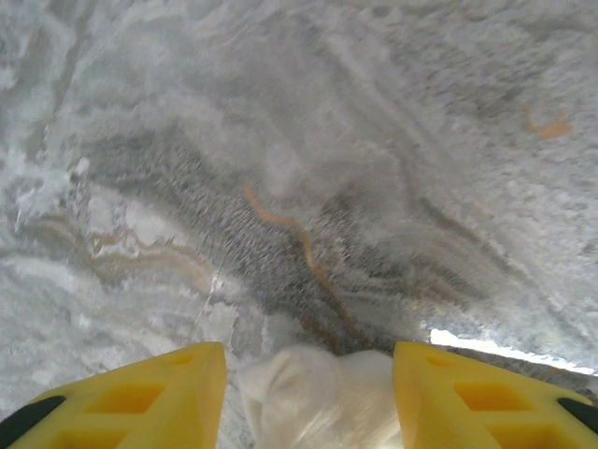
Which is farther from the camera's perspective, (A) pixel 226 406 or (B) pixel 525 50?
(A) pixel 226 406

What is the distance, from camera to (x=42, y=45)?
11.4 centimetres

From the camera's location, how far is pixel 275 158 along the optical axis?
0.340 ft

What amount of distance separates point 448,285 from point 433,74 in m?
0.06

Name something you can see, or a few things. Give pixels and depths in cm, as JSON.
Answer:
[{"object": "shirt", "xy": [318, 403], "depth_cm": 10.3}]

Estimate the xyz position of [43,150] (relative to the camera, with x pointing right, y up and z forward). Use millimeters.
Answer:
(-92, 26, 128)

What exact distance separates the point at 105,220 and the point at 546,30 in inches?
5.49

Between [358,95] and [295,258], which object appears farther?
[295,258]

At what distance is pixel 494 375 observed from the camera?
0.07 m

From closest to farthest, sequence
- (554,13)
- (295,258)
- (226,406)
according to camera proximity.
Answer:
(554,13) → (295,258) → (226,406)

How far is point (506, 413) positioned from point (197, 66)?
0.347 ft

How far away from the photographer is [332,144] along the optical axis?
0.320 feet

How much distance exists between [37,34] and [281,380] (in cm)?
13.0

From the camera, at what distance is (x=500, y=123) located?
84 mm

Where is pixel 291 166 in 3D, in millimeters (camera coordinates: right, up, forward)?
(-3, 16, 103)

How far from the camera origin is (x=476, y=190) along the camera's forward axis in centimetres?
9.1

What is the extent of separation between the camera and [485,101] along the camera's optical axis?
0.275 ft

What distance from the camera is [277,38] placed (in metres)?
0.09
